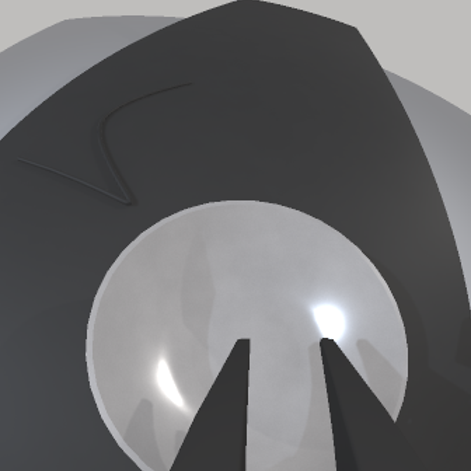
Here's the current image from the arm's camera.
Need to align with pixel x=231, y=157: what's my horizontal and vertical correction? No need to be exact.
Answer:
Left by 4 centimeters, up by 5 centimeters
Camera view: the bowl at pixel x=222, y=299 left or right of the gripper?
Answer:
Left
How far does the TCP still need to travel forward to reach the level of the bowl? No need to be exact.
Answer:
About 5 centimeters
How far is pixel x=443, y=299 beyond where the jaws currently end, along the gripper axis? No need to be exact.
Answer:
About 8 centimeters
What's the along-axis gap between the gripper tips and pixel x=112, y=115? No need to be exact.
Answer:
About 20 centimeters
